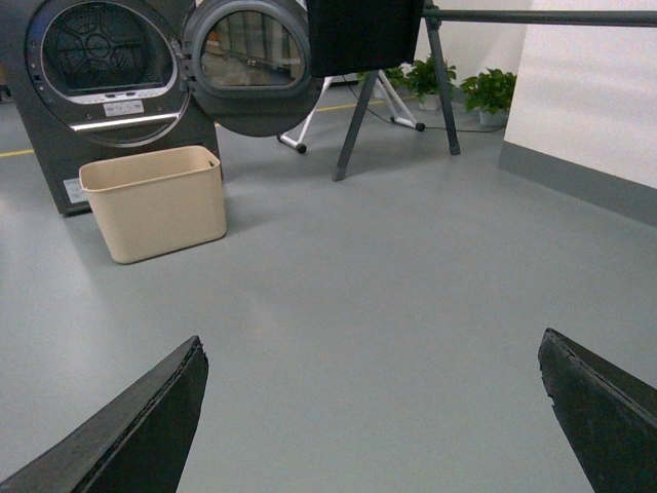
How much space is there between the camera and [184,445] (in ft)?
0.29

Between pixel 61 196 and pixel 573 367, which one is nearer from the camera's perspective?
pixel 573 367

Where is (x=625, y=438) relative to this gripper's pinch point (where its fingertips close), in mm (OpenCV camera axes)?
(47, 12, -26)

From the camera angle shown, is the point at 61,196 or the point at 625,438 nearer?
the point at 625,438

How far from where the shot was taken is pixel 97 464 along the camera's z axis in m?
0.06

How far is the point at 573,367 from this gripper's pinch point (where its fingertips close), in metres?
0.05

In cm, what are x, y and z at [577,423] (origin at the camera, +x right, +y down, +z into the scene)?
(5.3, 3.7, 8.6)

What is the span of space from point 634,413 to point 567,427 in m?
0.02

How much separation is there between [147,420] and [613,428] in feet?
0.28

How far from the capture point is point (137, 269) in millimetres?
1145

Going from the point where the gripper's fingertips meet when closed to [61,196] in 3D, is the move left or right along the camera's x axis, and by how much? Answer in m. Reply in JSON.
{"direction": "left", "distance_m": 0.901}

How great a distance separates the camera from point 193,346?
99 millimetres

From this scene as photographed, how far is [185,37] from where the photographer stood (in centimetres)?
128.9

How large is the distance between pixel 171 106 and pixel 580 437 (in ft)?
4.92

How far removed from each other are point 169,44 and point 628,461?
1.49 m

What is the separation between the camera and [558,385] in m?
0.09

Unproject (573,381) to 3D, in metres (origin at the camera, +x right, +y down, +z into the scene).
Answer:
(0.052, 0.028, 0.086)

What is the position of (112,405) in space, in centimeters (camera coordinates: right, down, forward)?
(-3.9, 2.8, 7.3)

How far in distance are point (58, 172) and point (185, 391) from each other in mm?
1511

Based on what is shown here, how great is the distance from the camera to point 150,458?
0.07m

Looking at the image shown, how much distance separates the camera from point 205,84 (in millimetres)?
1330

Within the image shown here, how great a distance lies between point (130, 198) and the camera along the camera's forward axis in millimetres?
1054
